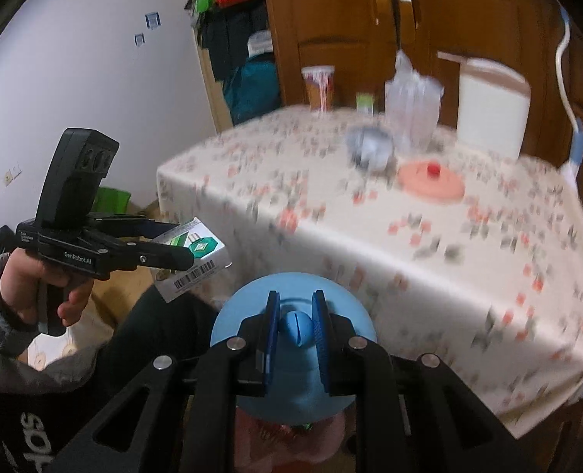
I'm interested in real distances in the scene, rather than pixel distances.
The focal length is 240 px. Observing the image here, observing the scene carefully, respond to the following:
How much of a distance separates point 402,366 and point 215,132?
7.710 feet

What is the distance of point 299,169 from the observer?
13.14 inches

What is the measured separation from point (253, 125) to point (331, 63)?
295 mm

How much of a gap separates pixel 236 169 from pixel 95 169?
23.0cm

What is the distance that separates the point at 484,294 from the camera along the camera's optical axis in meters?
0.145

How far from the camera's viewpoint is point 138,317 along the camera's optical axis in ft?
1.263

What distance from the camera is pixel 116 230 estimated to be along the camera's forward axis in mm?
194

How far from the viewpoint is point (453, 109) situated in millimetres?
416

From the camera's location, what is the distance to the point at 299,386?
0.314 ft

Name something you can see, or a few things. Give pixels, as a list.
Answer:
- dark sleeve (32,427)

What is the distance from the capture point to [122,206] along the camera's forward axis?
4.216 ft

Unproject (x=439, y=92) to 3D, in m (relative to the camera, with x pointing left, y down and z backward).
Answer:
(-0.209, -0.206, -0.244)

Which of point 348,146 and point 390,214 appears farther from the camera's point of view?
point 348,146

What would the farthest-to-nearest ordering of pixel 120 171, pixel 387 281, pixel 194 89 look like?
pixel 194 89, pixel 120 171, pixel 387 281

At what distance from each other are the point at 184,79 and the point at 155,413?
7.305 feet

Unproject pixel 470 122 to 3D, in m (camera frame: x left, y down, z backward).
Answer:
(-0.361, -0.233, -0.340)

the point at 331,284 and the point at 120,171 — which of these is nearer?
the point at 331,284

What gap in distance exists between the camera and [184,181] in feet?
1.234
